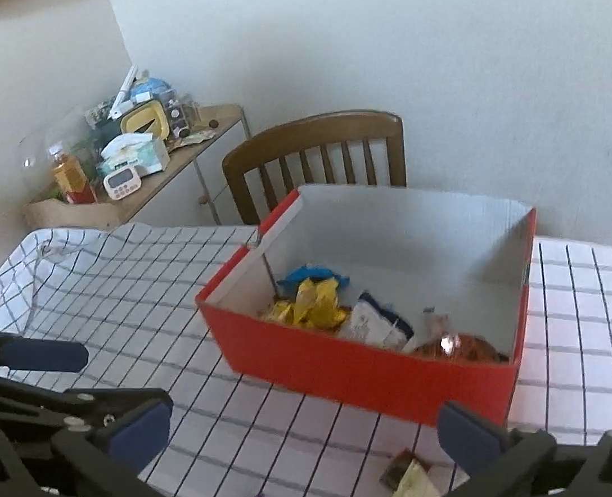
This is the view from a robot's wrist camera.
The distance from the camera to the point at (199, 83) exceeds that to the point at (184, 238) by 52 centimeters.
Of the point at (467, 296) and the point at (71, 405), the more distant from the viewpoint is the point at (467, 296).
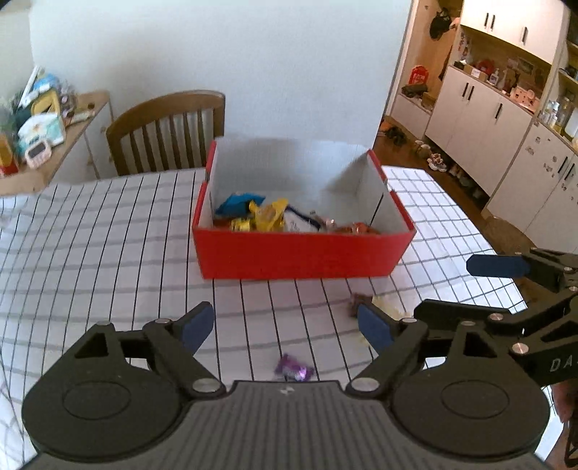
The distance from the camera to the point at (490, 158) exceeds that to the point at (335, 240) by 132 centimeters.
Of the point at (155, 119) and the point at (128, 243), the more distant from the viewpoint is the point at (155, 119).
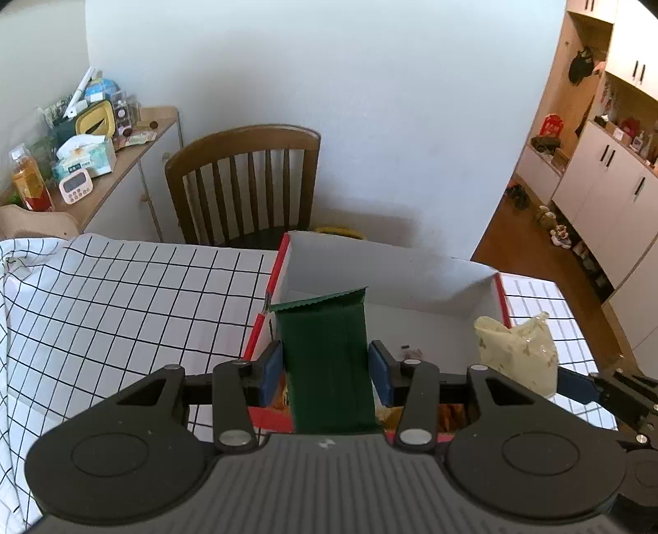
Of the point at (216, 258) and the point at (488, 371), the more distant from the viewpoint is the point at (216, 258).
